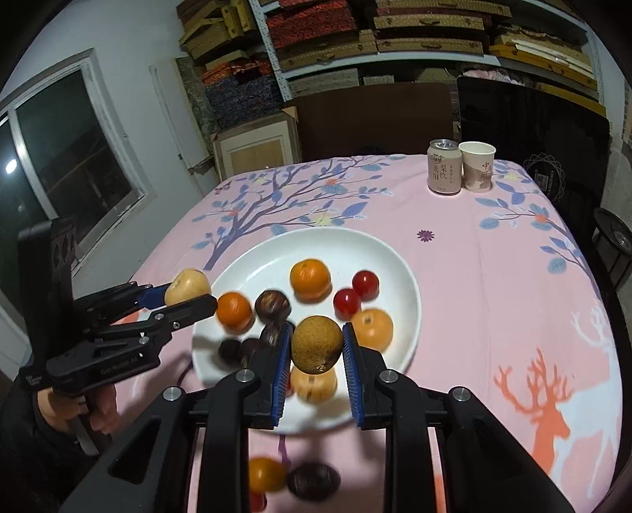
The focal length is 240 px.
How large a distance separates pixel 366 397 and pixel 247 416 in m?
0.039

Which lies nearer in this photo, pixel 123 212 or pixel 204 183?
pixel 123 212

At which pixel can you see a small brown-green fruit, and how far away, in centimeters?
[317,344], 11.6 centimeters

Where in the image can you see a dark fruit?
(314,480)

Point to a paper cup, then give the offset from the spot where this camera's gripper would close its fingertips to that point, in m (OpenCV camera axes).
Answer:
(476,166), offset (0.277, -0.217, 0.201)

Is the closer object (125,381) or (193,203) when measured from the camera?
(125,381)

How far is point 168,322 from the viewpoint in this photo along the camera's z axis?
0.454 ft

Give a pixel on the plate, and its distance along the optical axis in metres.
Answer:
[328,244], 0.328 metres

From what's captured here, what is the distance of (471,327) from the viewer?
0.214m

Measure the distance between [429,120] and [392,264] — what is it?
3.648 feet

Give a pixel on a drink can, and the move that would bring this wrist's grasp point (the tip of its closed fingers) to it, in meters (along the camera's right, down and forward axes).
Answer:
(444, 166), offset (0.214, -0.212, 0.219)

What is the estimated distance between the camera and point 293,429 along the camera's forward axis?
0.161 meters

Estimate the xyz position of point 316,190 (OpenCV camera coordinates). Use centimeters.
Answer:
(-0.4, -16.6, 49.6)

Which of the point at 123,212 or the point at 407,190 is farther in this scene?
the point at 123,212

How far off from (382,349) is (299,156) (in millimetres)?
1299

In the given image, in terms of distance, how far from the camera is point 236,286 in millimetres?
322

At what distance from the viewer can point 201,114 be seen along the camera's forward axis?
130.4cm

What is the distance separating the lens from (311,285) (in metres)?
0.267

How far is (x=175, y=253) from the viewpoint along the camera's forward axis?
463 mm

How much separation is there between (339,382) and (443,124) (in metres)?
1.260

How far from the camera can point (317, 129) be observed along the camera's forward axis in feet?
3.923

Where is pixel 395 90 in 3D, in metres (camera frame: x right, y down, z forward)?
(0.382, -0.883, 0.913)
